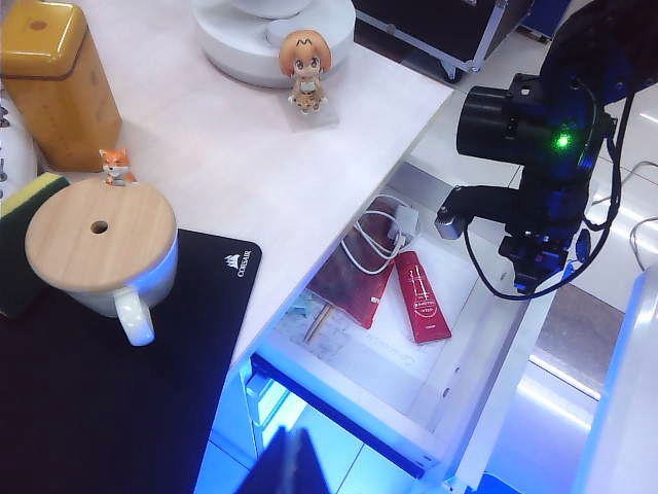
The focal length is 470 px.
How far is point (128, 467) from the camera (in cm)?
34.0
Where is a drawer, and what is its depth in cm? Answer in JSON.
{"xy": [382, 362], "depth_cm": 58.3}
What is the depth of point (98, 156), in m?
0.47
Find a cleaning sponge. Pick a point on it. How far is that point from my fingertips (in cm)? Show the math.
Where the fingertips would meet: at (292, 435), depth ≈ 9.5 cm
Cleaning sponge: at (19, 240), depth ≈ 36.6 cm
Forward = object depth − fingertip depth = 36.6 − 9.5 = 27.1 cm
Right of the fingertips ≈ -23.9 cm
Down from the fingertips ≈ -4.4 cm
Straight-line distance = √(forward² + right² + down²) = √(27.1² + (-23.9)² + (-4.4)²) = 36.4 cm
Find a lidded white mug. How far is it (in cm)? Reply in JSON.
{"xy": [101, 248], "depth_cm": 34.2}
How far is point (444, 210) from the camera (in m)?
0.49
